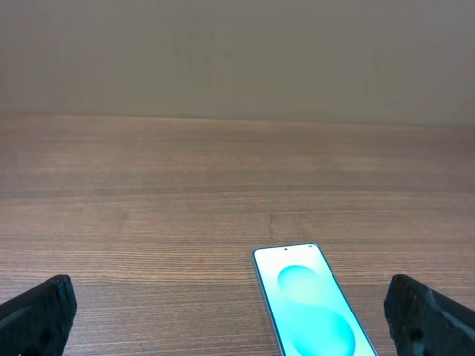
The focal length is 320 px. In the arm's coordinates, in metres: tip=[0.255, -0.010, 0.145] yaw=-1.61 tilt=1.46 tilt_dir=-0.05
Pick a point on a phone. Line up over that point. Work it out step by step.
Phone: at (319, 329)
Where the gripper would land: below the image
Error right in the image ≈ 0.077 m
Error up in the image ≈ 0.085 m
Image right, in the arm's axes = (cos(yaw), sin(yaw)) = (cos(-1.61), sin(-1.61)) = (-0.039, -0.999)
Image up, in the arm's axes = (-sin(yaw), cos(yaw)) = (0.999, -0.039)
Move = error right × image right + error up × image up = 0.077 × (-0.039, -0.999) + 0.085 × (0.999, -0.039) = (0.082, -0.080) m
New position = tip + move = (0.255, -0.010) + (0.082, -0.080) = (0.337, -0.090) m
Distance to move = √(0.082² + (-0.080)²) = 0.115 m
Lined up to begin with (within 0.02 m)? 0.115 ≥ 0.02, so no
